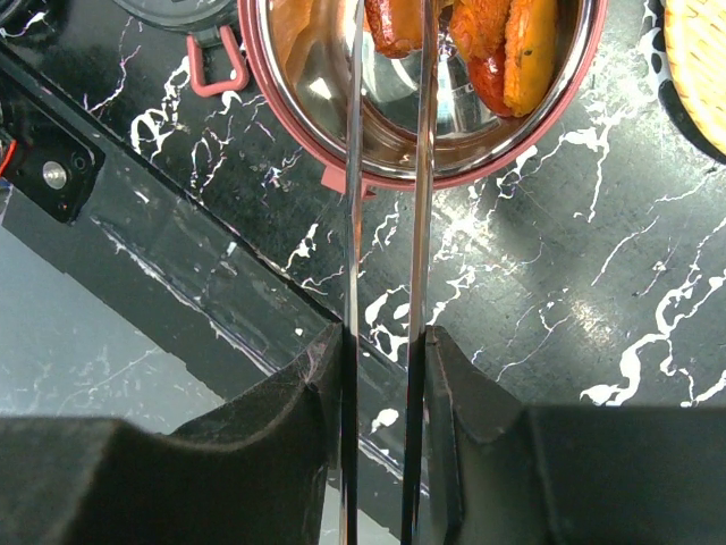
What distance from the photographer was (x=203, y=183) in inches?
13.82

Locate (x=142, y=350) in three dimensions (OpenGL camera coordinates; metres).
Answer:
(-0.178, -0.063, -0.417)

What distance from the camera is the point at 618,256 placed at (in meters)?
0.276

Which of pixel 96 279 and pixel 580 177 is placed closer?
pixel 580 177

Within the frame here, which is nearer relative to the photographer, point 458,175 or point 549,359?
point 458,175

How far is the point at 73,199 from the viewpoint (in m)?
0.386

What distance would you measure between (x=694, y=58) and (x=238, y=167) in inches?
10.64

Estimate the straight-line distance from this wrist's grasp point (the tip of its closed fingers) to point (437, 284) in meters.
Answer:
0.175

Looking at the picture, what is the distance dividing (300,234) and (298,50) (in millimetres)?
128

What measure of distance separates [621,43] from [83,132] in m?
0.361

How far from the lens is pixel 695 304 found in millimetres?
269

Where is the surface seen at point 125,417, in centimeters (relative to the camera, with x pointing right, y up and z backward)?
(-20.6, -12.7, -44.8)

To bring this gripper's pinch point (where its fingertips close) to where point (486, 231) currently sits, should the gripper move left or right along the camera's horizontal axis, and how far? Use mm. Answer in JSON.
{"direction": "right", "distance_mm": 69}

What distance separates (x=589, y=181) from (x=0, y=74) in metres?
0.412

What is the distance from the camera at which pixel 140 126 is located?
0.354 m

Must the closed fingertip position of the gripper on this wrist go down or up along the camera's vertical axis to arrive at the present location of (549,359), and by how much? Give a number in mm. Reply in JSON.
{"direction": "down", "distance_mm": 37}

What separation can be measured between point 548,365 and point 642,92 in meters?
0.170

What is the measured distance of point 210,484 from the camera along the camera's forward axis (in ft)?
0.163

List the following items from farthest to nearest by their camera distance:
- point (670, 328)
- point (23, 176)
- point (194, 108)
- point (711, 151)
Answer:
1. point (23, 176)
2. point (194, 108)
3. point (670, 328)
4. point (711, 151)

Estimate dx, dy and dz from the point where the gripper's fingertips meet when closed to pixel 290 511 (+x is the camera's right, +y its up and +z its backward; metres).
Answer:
(-0.017, -0.016, 0.077)

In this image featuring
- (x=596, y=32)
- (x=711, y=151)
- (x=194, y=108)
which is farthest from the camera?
(x=194, y=108)

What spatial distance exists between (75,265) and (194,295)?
0.352 ft

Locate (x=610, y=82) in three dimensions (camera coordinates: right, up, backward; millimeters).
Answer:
(133, 102, -252)

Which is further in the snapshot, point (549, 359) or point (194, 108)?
point (194, 108)

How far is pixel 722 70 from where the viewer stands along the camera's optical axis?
0.220m

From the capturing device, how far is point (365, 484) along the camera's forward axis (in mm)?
386

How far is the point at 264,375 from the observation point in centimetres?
38.5
